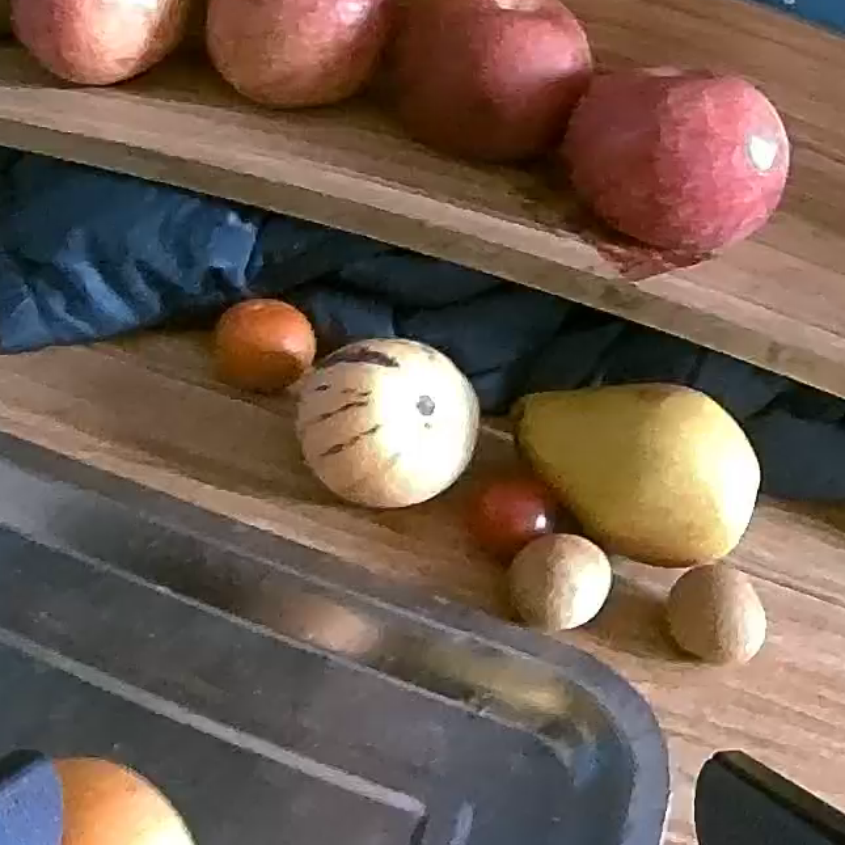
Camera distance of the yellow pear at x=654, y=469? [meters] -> 0.260
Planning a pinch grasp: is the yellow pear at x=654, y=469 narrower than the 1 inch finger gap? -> no
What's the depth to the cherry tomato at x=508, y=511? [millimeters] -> 276
